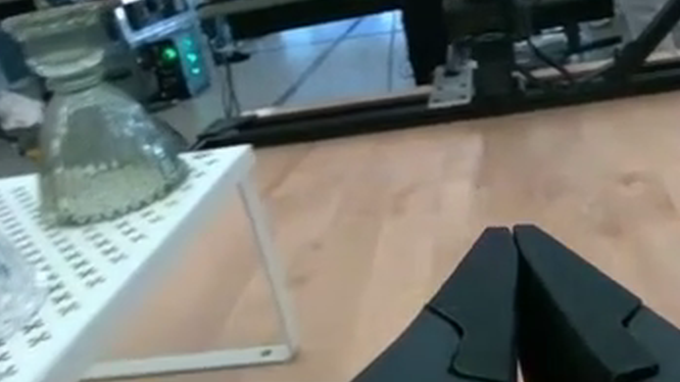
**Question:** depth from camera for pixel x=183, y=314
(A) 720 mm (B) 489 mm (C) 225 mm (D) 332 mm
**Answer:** B

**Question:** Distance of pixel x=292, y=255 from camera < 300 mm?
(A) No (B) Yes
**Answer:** A

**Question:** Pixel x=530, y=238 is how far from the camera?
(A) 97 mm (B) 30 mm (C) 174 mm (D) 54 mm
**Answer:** A

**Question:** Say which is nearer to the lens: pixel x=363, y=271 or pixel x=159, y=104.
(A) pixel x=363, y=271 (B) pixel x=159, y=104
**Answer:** A

